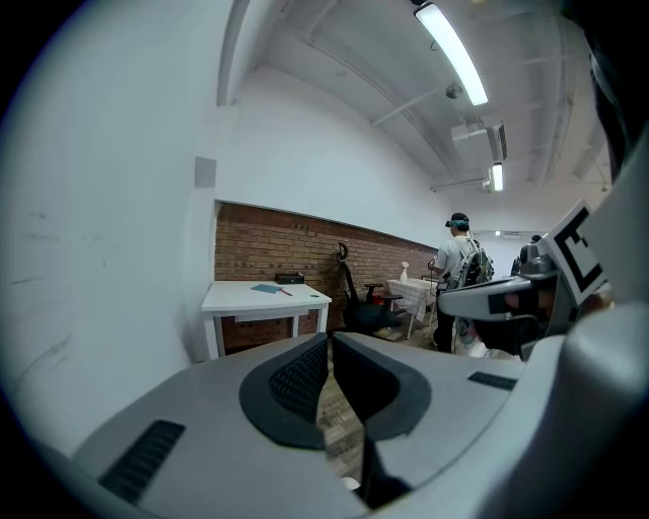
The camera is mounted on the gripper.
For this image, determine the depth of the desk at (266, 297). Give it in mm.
944

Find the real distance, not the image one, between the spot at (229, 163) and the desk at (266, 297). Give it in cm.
108.6

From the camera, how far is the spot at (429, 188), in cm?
298.1

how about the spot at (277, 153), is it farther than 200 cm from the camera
No.

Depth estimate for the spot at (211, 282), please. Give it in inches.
41.4

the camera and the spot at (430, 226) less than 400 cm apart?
Yes.

